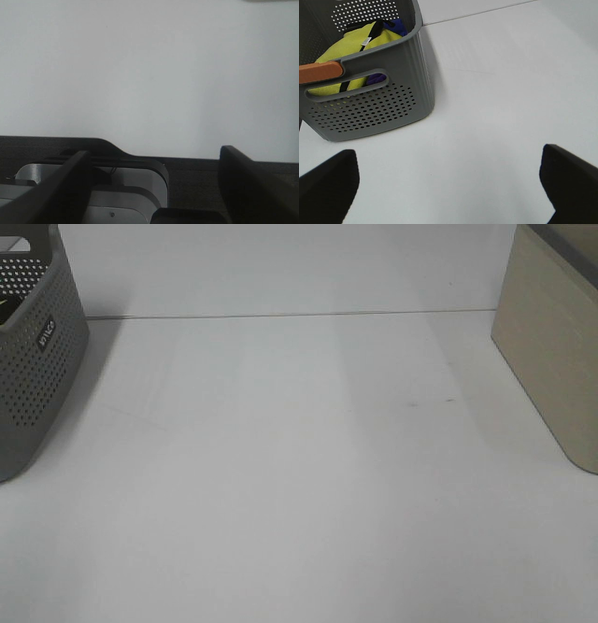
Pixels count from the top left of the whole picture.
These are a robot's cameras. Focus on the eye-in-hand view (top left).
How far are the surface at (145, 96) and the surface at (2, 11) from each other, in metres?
0.185 metres

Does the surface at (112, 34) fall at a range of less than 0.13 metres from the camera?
No

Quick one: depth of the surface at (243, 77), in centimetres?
30.7 centimetres

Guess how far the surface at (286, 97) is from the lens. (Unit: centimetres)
30.3 centimetres

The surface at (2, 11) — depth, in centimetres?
33.2 centimetres

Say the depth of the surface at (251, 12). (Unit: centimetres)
30.5 centimetres

